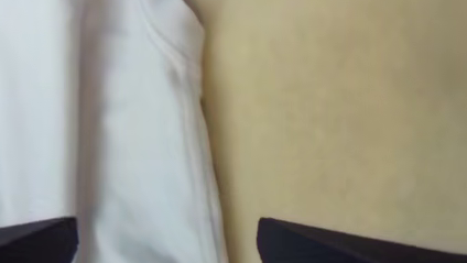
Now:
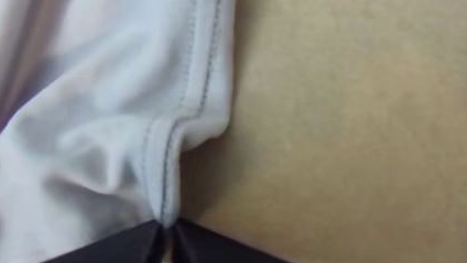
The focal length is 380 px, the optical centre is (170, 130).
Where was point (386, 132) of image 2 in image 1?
[311, 188]
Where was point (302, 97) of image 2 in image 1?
[257, 177]
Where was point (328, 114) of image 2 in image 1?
[275, 185]
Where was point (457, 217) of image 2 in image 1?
[367, 227]
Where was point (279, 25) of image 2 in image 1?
[237, 137]
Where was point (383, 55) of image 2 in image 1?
[303, 143]
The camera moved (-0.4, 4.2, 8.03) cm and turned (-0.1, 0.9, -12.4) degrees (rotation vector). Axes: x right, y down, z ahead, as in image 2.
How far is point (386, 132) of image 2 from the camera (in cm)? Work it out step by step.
Match in image 1: (311, 188)
Lens distortion: too large to triangulate
Depth by eye ≈ 9.8 cm
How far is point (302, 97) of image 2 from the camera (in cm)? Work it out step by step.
Match in image 1: (257, 177)
Lens distortion: too large to triangulate
Depth by eye ≈ 10.7 cm
